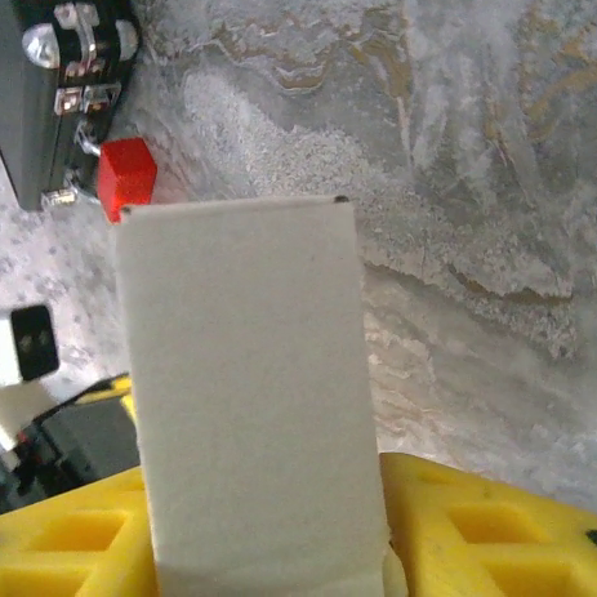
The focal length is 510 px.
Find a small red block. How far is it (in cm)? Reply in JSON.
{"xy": [128, 170], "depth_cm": 34.2}
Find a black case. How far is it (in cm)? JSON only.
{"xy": [47, 43], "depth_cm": 27.0}
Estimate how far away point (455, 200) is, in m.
0.156
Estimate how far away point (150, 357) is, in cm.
6.3
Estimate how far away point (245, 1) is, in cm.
21.1
